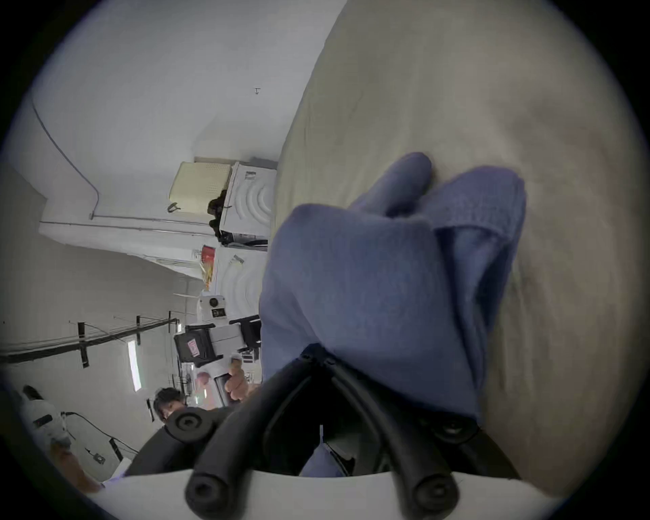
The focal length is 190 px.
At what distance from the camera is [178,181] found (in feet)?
3.681

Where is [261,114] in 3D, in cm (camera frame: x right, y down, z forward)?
(-39.8, -91.1, 93.1)

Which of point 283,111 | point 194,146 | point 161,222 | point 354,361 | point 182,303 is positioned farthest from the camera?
point 182,303

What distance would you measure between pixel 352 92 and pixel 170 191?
1.568m

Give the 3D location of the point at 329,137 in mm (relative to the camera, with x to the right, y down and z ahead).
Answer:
(5, -152, 206)

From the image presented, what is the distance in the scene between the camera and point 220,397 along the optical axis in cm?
23.5

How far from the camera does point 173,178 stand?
4.798 ft

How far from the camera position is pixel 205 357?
0.624ft

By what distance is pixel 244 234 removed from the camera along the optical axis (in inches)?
45.93

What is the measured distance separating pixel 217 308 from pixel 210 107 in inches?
50.66

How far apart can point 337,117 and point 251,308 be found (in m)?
1.121

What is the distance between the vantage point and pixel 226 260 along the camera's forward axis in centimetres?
109.3

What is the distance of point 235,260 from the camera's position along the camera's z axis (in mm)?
1111

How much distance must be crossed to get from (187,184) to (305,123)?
4.148 feet

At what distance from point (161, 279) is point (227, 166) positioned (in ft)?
12.563

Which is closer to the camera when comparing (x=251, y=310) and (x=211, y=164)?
(x=251, y=310)

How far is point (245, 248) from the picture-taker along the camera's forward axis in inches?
45.30

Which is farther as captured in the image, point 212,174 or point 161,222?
point 161,222

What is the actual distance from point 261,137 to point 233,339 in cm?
136.5

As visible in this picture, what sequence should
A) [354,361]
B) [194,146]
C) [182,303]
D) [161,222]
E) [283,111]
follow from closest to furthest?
[354,361] → [283,111] → [194,146] → [161,222] → [182,303]

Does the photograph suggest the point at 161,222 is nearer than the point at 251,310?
No

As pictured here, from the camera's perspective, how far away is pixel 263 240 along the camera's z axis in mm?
1251

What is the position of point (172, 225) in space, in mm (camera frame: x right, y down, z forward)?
(-1717, -396, 1701)
